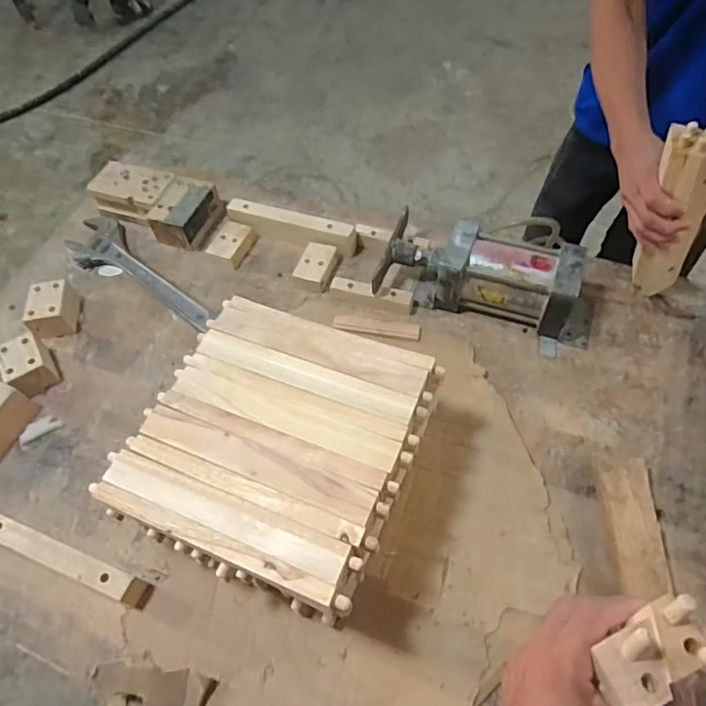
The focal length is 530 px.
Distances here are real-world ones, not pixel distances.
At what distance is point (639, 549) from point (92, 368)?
2.456 feet

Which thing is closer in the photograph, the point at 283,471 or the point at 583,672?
the point at 583,672

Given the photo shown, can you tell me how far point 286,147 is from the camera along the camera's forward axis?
2.32 m

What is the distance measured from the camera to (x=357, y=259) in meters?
0.86

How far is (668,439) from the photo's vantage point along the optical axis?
67.1 cm

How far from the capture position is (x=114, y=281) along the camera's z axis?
868mm

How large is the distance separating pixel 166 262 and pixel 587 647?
0.79 meters

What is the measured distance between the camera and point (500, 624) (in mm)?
560

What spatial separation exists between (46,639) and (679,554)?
711 mm

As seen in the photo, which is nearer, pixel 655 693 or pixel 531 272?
pixel 655 693

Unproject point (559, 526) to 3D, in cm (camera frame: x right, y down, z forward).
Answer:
(23.7, 19.8, 61.1)

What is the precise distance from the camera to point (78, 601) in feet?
1.96

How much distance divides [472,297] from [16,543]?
63.9 centimetres

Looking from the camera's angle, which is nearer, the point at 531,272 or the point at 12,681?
the point at 531,272

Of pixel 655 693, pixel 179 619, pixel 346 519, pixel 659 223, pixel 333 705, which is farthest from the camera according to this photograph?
pixel 659 223

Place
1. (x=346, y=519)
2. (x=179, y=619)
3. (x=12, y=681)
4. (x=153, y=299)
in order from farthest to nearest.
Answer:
(x=12, y=681) → (x=153, y=299) → (x=179, y=619) → (x=346, y=519)

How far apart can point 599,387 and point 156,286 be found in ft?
2.20

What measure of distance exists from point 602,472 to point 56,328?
786mm

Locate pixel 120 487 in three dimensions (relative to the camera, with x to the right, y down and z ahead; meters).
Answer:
(-0.221, 0.127, 0.507)

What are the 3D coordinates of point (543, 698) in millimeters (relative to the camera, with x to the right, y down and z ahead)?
(122, 221, 342)

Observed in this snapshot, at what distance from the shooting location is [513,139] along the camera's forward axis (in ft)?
7.46

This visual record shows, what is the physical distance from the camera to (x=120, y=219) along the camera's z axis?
0.93 metres

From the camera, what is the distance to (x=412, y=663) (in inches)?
21.46
